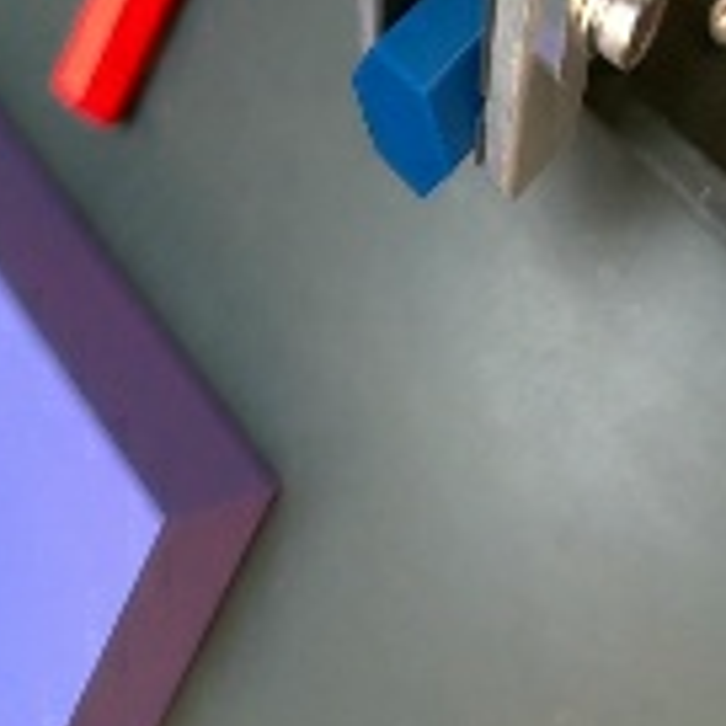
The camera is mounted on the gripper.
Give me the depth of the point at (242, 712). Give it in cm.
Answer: Depth: 26.2 cm.
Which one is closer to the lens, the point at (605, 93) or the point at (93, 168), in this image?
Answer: Should be the point at (605, 93).
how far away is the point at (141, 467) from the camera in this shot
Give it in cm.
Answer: Somewhere near 21.6 cm.
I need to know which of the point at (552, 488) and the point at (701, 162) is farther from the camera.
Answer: It would be the point at (552, 488).
